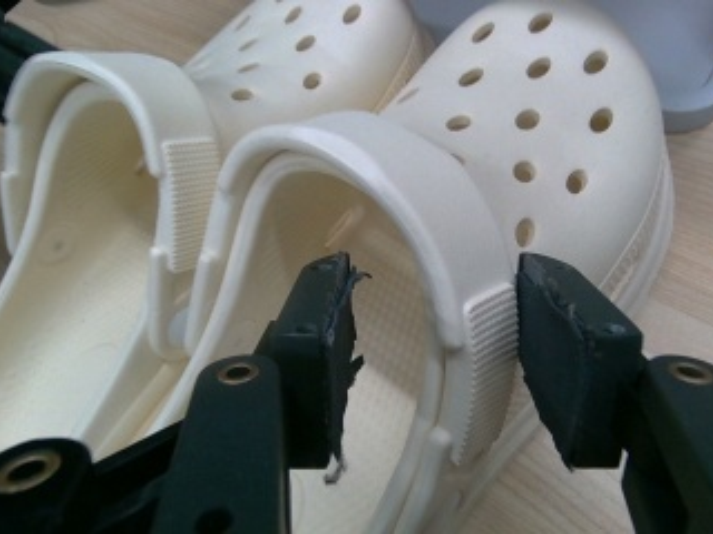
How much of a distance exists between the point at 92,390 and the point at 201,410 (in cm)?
14.9

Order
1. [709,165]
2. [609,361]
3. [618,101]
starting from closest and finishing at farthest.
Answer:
[609,361] → [618,101] → [709,165]

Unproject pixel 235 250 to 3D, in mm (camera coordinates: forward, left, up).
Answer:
(123, 30, 4)

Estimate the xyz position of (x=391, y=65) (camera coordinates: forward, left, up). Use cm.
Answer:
(19.1, -1.4, 8.0)

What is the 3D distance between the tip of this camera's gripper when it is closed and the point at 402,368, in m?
0.081

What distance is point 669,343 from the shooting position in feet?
0.523

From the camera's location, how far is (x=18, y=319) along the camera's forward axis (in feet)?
0.631

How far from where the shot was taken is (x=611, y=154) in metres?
0.120

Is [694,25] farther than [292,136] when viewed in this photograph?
Yes

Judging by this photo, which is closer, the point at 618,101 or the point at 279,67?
the point at 618,101

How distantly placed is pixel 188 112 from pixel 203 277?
1.79 inches

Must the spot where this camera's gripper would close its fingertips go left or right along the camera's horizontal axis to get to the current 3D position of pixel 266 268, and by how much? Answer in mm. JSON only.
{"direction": "left", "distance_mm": 42}

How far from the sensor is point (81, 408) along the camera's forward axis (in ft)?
0.605

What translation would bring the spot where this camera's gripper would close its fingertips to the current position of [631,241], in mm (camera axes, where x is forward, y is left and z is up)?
(11, -55, 13)

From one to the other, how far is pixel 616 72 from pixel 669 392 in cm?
10.9

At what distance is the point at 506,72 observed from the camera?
5.63 inches

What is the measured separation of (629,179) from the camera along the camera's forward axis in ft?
0.385

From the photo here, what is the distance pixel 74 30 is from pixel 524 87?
0.370 meters

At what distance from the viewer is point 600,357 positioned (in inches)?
2.58

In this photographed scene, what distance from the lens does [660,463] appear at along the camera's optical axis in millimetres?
61

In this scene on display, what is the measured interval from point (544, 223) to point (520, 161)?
18 mm

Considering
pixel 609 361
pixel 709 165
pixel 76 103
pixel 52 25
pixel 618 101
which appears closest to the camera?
pixel 609 361

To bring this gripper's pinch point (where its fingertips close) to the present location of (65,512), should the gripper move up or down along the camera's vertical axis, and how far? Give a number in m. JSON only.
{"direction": "down", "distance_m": 0.019}

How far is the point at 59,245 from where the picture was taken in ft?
0.644

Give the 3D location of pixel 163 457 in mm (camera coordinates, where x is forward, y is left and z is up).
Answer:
(66, 25, -25)

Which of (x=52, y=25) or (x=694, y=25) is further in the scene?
(x=52, y=25)
